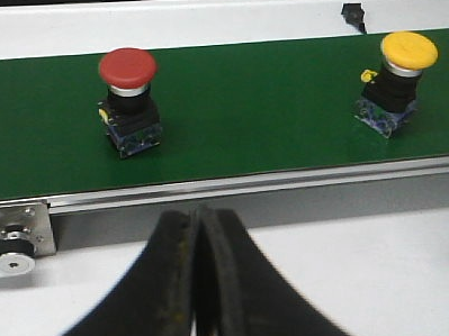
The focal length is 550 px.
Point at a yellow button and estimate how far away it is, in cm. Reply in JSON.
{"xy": [407, 50], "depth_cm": 38.2}
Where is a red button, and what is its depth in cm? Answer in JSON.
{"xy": [125, 66], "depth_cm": 36.4}
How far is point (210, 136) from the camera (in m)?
0.42
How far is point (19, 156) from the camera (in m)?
0.40
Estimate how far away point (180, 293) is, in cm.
8.2
